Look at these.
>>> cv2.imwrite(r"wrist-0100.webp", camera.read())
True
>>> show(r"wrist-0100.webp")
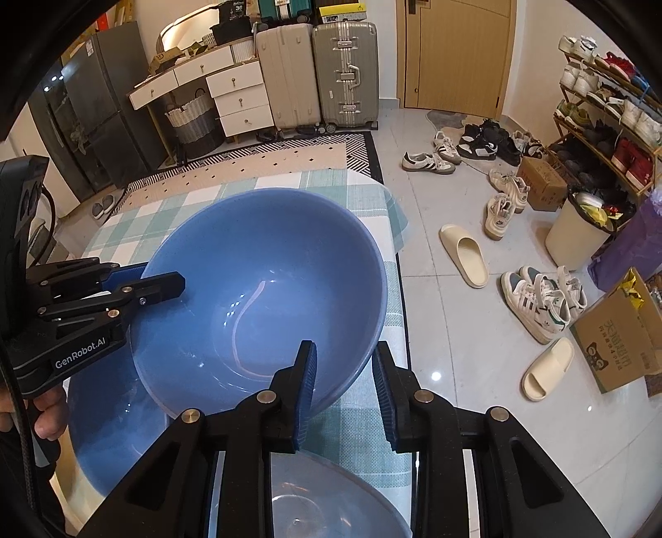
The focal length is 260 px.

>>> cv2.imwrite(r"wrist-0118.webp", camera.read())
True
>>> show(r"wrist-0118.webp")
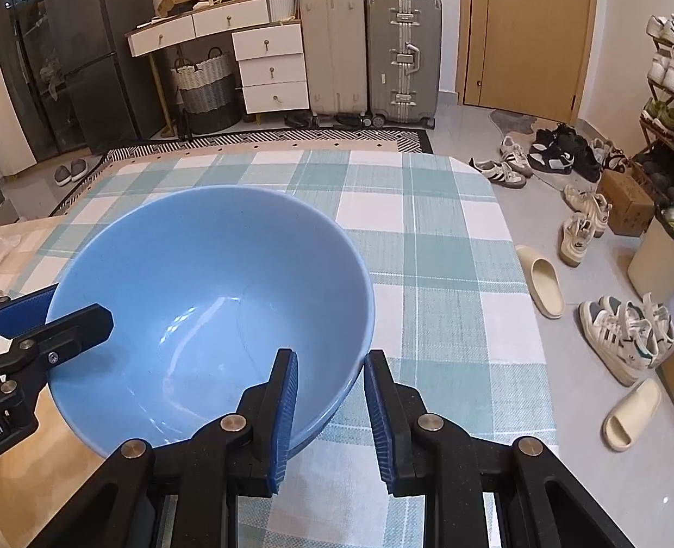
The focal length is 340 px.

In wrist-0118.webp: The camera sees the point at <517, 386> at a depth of 254 mm.
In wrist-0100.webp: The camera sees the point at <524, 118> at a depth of 1411 mm.
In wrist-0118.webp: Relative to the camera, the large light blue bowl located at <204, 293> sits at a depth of 229 mm.
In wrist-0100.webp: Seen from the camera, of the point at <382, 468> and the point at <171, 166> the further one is the point at <171, 166>.
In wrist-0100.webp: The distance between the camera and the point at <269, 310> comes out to 208 mm.
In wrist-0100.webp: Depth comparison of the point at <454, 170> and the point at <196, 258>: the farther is the point at <454, 170>.
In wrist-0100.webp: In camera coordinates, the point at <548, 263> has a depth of 851 mm.
